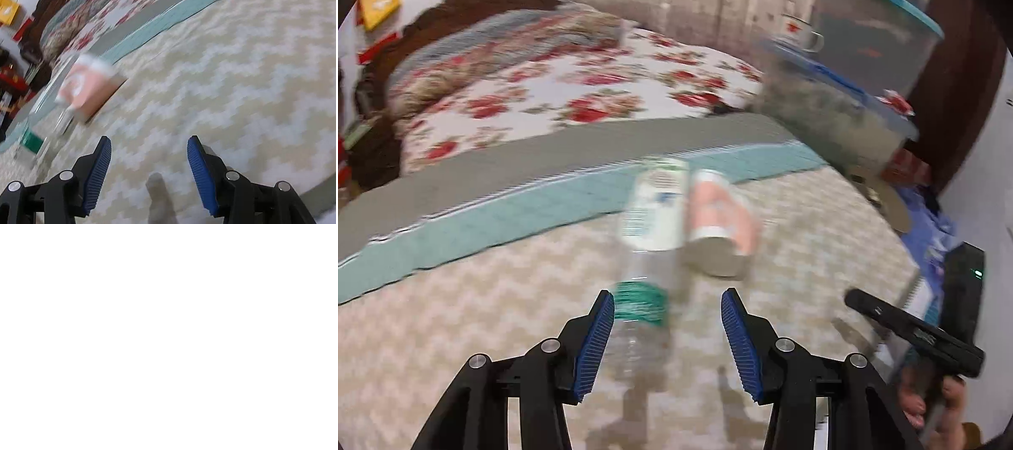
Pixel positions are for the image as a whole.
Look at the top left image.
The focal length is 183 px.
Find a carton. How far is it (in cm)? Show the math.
Position in the image: (90, 91)
Edge pixels: (67, 110), (106, 62)
Size in pixels = sqrt((106 - 67)^2 + (110 - 62)^2) = 62 px
True size: about 8.0 cm
Distance = focal length * true size / size in pixels = 183 * 8.0 / 62 = 23.6 cm
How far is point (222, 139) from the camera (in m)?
0.121
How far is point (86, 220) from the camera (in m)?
0.143
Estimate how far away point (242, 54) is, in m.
0.154
